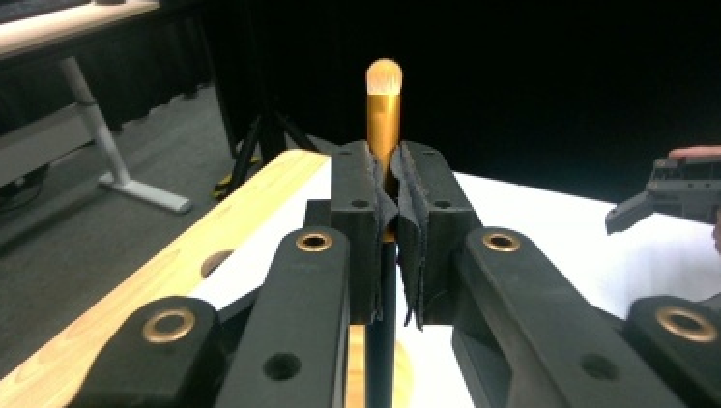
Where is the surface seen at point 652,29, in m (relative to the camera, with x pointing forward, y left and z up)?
(0.706, -0.496, 0.296)

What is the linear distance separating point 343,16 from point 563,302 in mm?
1146

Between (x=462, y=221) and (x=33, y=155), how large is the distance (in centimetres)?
171.9

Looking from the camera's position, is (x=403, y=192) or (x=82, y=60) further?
(x=82, y=60)

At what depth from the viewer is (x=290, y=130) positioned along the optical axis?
58.18 inches

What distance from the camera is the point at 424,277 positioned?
0.282ft

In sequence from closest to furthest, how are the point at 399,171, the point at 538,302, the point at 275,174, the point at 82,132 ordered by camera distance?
the point at 538,302
the point at 399,171
the point at 275,174
the point at 82,132

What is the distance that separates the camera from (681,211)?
329mm

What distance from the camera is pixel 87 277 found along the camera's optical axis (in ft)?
4.348

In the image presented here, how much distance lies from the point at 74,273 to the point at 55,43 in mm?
755

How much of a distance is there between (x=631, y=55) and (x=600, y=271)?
0.528 metres

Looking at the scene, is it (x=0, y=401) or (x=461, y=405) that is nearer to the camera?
(x=461, y=405)

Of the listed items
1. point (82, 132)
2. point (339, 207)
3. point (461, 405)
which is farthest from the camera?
point (82, 132)

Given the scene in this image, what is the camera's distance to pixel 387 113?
0.107 metres

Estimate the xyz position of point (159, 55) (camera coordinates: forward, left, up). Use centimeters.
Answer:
(220.6, 107.5, 79.7)

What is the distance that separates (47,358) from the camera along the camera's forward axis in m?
0.380

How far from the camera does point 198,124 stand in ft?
7.092

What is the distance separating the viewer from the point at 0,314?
1217 mm

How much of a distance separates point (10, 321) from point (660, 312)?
1579mm

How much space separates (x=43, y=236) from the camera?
148.9 cm

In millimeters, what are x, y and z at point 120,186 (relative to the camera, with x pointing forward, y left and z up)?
(1644, 950, 69)

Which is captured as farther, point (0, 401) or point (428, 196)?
point (0, 401)

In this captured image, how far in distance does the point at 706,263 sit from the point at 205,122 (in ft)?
7.072
